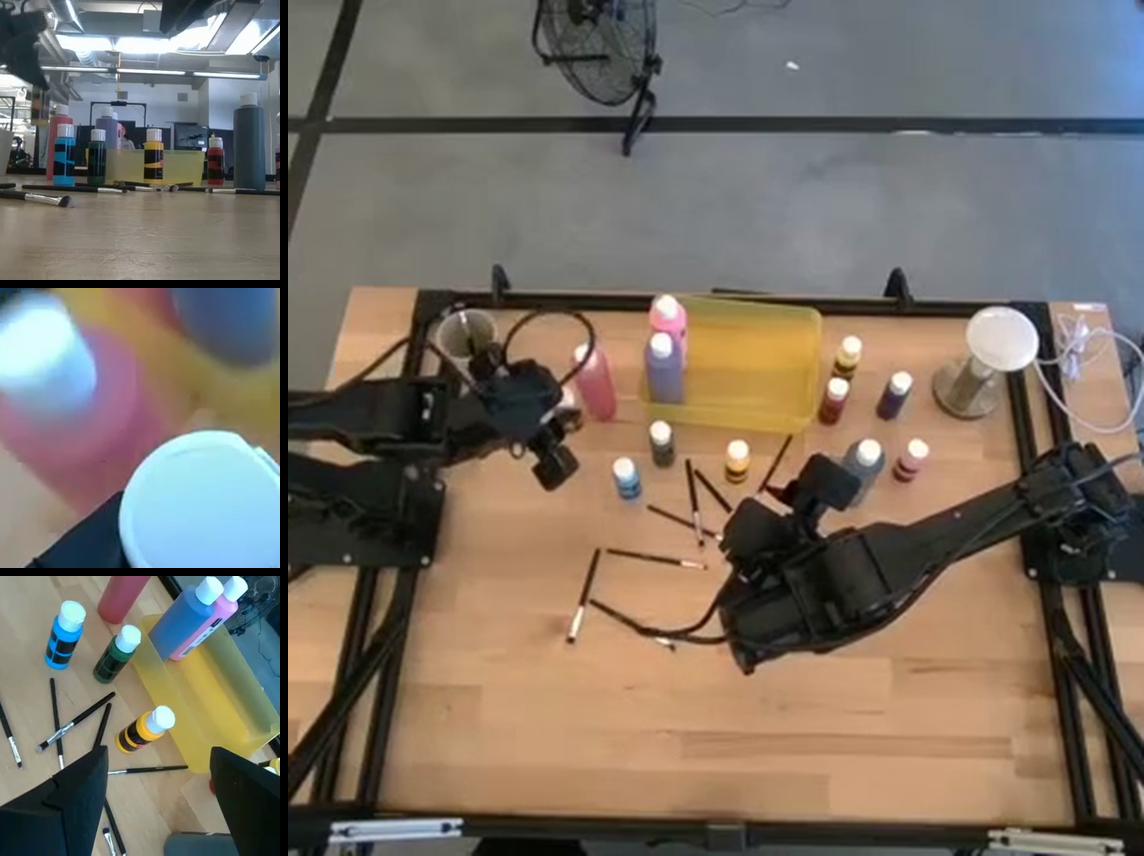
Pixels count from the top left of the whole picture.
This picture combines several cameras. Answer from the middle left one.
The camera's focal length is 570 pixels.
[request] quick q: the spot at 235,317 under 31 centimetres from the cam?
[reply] yes
